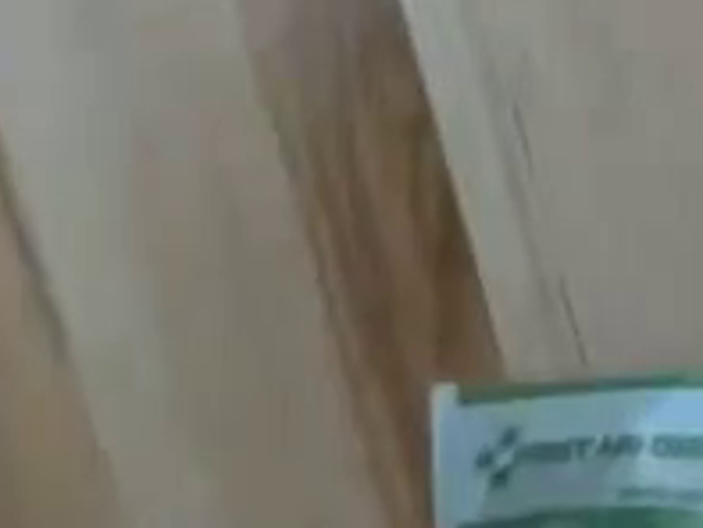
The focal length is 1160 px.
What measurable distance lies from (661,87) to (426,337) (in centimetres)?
3.5

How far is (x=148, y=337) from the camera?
121mm

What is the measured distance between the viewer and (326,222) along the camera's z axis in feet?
0.401

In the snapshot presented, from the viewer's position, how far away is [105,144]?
0.122 m

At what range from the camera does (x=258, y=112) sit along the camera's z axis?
12.2cm

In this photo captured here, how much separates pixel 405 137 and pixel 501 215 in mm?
13

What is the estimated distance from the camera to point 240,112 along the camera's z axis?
0.122 meters

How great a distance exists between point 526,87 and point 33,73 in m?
0.051

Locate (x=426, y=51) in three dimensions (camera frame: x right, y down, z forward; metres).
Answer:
(0.008, -0.021, 0.123)

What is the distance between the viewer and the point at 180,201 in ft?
0.400

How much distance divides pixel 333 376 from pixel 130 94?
0.036m

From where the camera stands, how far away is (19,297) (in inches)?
4.77

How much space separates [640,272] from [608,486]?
0.075 ft

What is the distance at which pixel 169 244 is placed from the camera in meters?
0.122

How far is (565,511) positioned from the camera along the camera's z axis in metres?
0.122

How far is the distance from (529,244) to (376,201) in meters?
0.017

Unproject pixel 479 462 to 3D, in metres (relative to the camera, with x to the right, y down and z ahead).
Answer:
(0.014, 0.021, 0.122)

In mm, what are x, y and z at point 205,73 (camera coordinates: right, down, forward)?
(-15, -19, 122)
